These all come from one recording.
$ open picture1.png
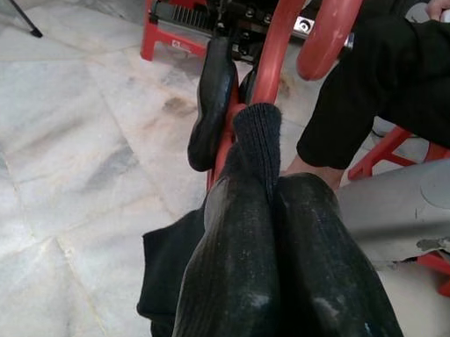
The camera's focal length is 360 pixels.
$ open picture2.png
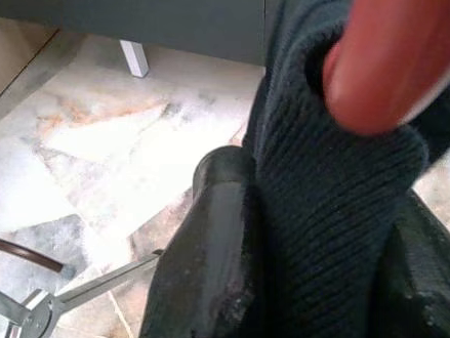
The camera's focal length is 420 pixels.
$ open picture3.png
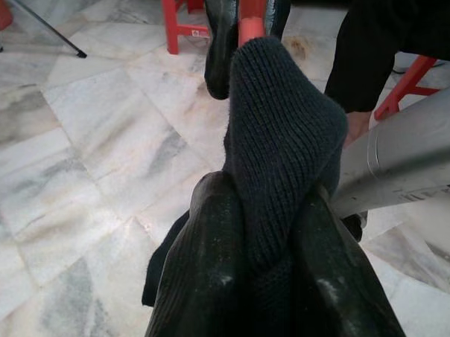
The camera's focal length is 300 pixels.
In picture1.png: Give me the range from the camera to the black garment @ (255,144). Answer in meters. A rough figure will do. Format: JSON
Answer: {"estimate_m": 0.08}
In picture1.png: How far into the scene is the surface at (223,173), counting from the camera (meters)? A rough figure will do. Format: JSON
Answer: {"estimate_m": 0.08}
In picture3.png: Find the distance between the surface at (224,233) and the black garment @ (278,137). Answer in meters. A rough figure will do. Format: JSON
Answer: {"estimate_m": 0.02}
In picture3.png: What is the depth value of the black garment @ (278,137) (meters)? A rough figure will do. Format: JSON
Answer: {"estimate_m": 0.06}
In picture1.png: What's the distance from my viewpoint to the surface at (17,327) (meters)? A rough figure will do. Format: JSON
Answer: {"estimate_m": 0.77}
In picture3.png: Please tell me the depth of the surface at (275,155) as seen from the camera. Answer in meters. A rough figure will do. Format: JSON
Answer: {"estimate_m": 0.06}
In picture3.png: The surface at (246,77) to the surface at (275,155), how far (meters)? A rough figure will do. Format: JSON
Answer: {"estimate_m": 0.02}
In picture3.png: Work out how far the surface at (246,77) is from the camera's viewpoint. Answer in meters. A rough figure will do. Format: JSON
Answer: {"estimate_m": 0.06}
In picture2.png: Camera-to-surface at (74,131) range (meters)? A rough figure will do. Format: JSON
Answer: {"estimate_m": 1.08}
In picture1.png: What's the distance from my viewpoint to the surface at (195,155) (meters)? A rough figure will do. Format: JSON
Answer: {"estimate_m": 0.16}
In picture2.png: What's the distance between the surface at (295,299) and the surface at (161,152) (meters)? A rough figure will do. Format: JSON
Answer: {"estimate_m": 0.98}
